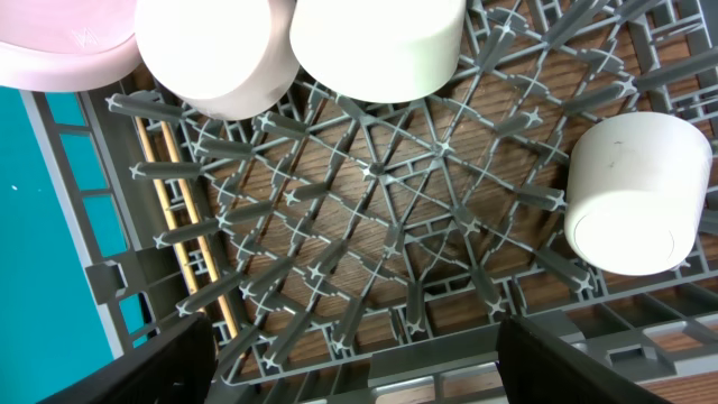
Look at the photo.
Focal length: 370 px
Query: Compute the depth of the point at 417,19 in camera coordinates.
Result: 20.6 cm
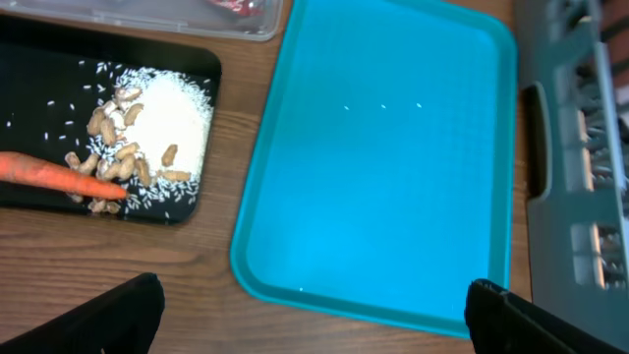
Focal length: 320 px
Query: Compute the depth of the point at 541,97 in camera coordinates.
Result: 39.5 cm
